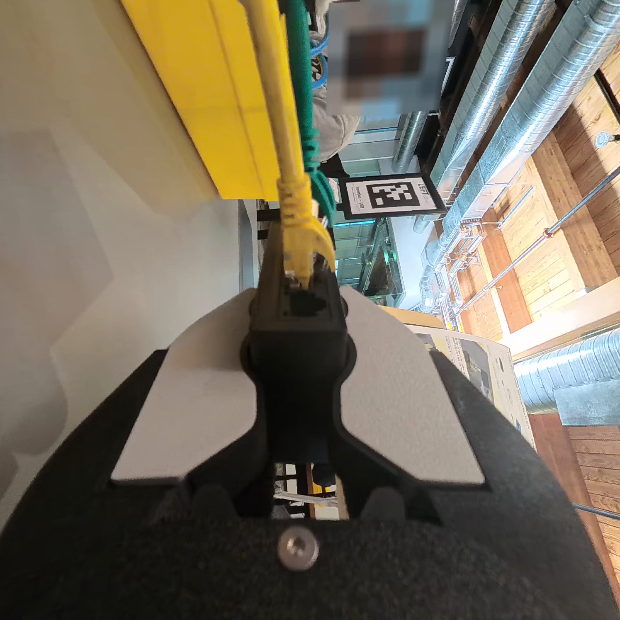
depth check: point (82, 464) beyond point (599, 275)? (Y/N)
N
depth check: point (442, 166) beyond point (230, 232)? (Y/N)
Y
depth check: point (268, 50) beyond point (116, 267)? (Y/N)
N
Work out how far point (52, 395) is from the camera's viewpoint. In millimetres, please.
113
